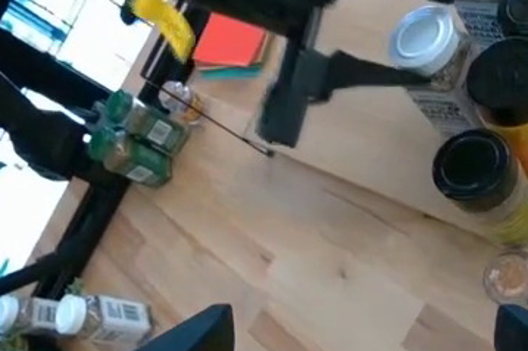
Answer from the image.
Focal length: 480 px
Q1. If the silver-lidded spice jar at pixel (428, 47) stays put and the green-lidded jar at pixel (128, 157) is nudged so they separate, which way is the green-lidded jar at pixel (128, 157) nudged, left or right, as the camera sees it?
(A) left
(B) right
A1. A

Q2. To slide the green-lidded jar at pixel (128, 157) toward the silver-lidded spice jar at pixel (428, 47), which way should I push it, right or left, from the camera's view?
(A) left
(B) right
A2. B

